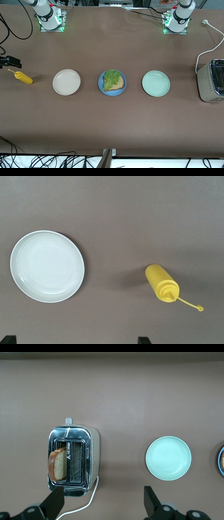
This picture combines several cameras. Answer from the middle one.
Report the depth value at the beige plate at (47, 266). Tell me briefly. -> Somewhere near 0.560m.
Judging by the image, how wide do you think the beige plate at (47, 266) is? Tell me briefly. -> Just about 0.200m.
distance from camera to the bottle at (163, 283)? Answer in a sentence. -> Its depth is about 0.412m.
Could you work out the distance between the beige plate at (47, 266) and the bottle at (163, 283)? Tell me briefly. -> 0.305m or so.
